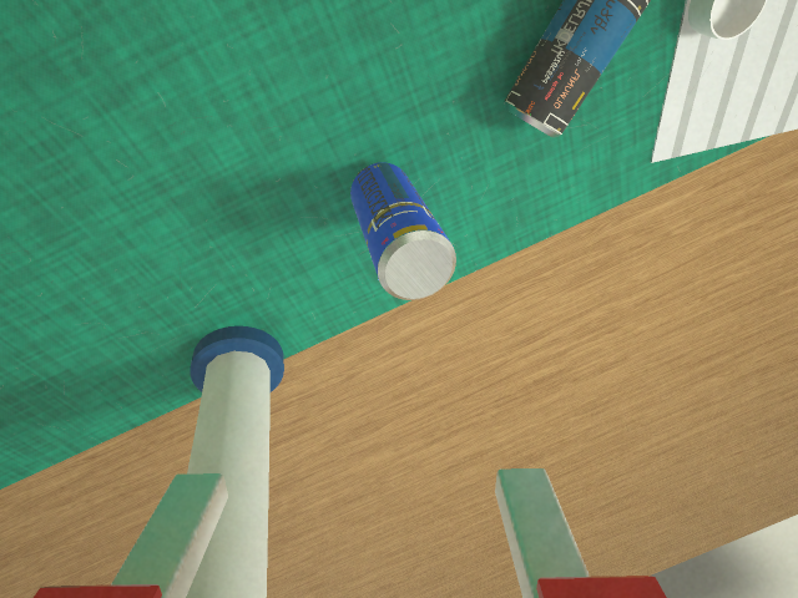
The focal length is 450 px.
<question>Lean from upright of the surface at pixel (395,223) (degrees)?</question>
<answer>0</answer>
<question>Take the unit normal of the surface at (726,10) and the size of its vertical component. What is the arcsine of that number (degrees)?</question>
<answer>90</answer>
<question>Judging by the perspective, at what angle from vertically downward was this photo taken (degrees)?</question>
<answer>38</answer>
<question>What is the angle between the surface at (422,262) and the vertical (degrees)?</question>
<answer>90</answer>
